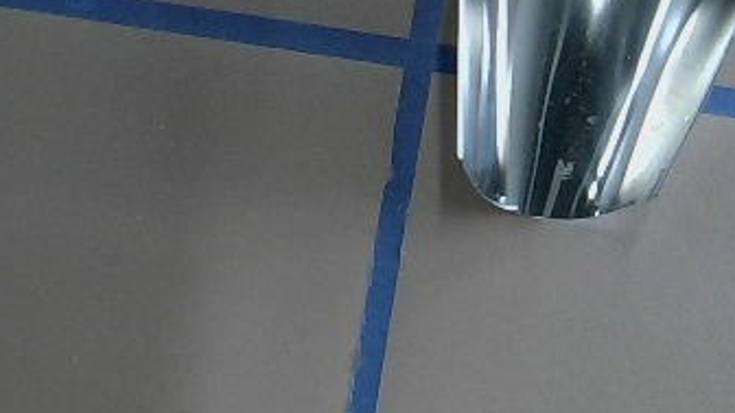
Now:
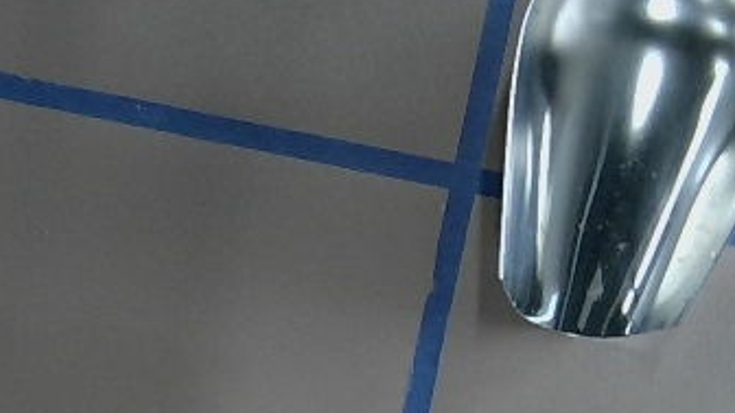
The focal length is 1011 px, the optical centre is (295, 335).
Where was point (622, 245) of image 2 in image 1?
[591, 119]
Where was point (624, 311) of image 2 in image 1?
[593, 189]
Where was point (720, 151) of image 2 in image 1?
[692, 9]
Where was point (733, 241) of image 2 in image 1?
[710, 107]
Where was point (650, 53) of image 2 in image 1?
out of view
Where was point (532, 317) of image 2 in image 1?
[496, 201]
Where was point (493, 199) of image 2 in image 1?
[450, 77]
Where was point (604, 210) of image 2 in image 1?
[569, 82]
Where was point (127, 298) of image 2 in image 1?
[67, 202]
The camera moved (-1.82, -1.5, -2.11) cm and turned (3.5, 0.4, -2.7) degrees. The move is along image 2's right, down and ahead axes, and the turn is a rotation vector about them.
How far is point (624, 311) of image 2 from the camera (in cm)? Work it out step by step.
In image 1: (593, 189)
Lens distortion: small
Without the rotation = (593, 189) rotated by (-3.5, -0.4, 2.7) degrees = (588, 266)
Shift in y = 266 - 311 = -45 px
Pixels from centre = 266 - 335 = -69 px
Depth = (focal length * move down - pixels from centre * move ahead) / shift = (1011 * (-1.5) - (-69) * (-2.11)) / (-45) = (-1516.5 - 145.59) / (-45) = -1662.09 / (-45) = 36.9 cm
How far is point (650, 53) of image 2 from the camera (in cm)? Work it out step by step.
In image 1: out of view, so can't triangulate
Estimated depth: about 34.1 cm
